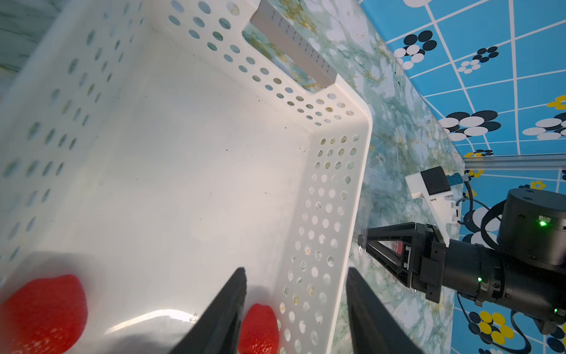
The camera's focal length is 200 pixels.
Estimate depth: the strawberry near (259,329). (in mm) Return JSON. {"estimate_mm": 189}
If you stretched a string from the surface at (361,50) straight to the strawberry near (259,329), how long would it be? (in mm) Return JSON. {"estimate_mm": 404}
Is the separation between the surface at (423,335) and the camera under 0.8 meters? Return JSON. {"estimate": true}
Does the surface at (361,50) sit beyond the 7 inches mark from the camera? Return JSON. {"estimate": true}
